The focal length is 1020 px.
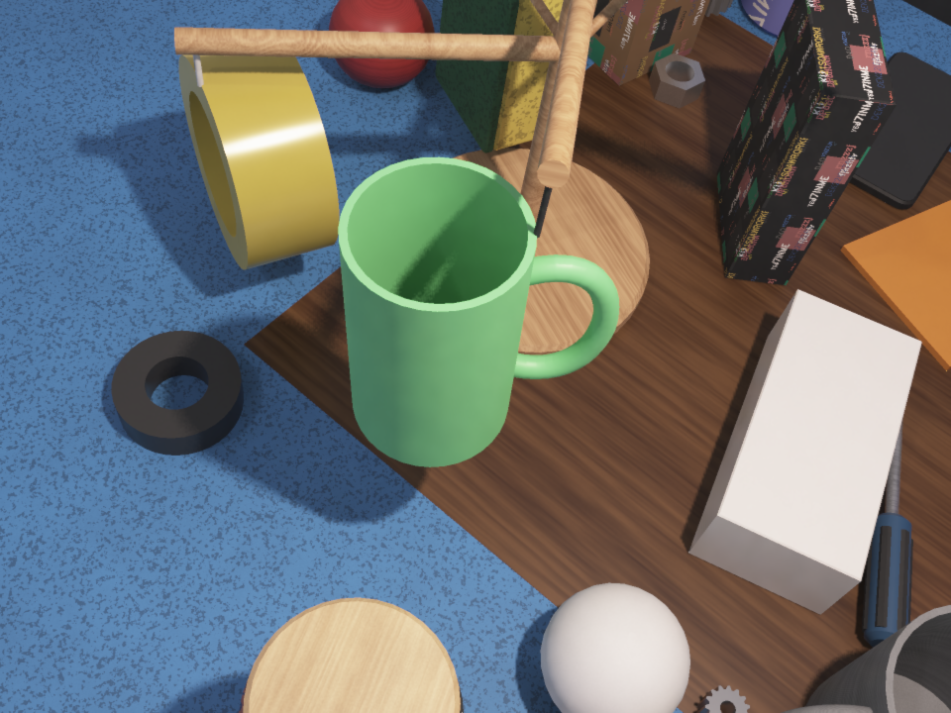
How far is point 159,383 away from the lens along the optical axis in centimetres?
54.8

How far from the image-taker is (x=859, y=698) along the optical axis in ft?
1.41

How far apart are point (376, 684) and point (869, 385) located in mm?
327

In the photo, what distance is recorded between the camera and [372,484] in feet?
1.74

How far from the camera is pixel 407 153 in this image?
2.160ft

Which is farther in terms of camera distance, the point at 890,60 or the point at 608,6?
the point at 890,60

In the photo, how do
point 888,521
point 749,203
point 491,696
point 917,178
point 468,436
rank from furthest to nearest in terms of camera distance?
point 917,178 > point 749,203 > point 888,521 > point 491,696 > point 468,436

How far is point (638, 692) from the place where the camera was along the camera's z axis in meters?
0.43

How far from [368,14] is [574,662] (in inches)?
16.23

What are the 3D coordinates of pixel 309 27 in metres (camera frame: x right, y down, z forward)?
(-0.115, -0.229, 0.712)

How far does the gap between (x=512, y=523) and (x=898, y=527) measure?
7.84 inches

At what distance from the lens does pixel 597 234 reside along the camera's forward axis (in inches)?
24.45

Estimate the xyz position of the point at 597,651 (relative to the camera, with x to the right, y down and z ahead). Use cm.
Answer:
(5.2, 12.4, 43.2)

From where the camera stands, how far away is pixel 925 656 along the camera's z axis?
47.7 cm

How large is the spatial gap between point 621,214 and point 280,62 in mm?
237

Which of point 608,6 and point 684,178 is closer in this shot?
point 608,6

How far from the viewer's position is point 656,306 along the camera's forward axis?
0.61 m
